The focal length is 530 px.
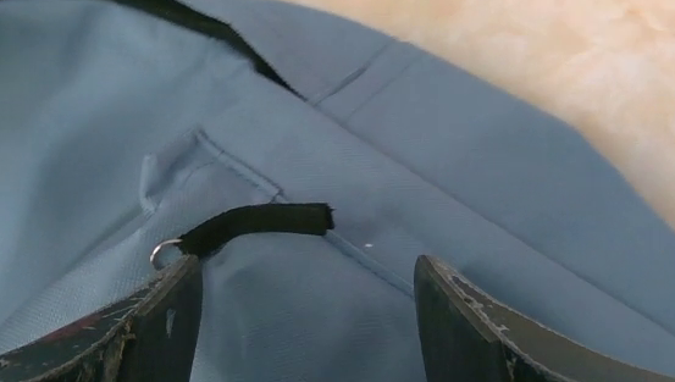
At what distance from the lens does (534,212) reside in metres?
0.178

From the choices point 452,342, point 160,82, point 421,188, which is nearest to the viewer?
point 452,342

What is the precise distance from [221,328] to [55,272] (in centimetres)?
11.1

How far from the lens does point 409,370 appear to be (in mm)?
151

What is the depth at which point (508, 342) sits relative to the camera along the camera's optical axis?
8.8 centimetres

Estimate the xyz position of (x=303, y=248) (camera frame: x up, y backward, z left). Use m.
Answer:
(-0.018, -0.165, 0.011)

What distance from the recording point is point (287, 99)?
18.8cm

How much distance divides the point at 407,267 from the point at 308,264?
0.100 ft

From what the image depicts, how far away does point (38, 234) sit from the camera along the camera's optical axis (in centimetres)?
23.0

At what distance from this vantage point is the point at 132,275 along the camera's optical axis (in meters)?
0.168

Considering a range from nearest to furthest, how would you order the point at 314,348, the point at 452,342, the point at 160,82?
the point at 452,342 → the point at 314,348 → the point at 160,82

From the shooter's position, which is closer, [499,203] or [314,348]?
[314,348]

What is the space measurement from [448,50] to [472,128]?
3.22 inches

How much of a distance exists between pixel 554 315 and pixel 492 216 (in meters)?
0.037

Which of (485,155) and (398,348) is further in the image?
(485,155)

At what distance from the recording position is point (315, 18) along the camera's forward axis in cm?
21.9

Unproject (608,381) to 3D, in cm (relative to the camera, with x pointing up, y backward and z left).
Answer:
(-2.5, -6.8, -3.5)

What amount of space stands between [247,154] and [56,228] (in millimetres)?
104

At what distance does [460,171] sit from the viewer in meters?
0.184

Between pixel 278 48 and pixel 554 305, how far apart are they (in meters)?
0.131

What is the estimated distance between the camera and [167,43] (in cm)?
21.5

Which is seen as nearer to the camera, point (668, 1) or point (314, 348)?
point (314, 348)

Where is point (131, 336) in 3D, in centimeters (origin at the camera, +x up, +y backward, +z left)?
(-2.5, -9.0, 3.6)
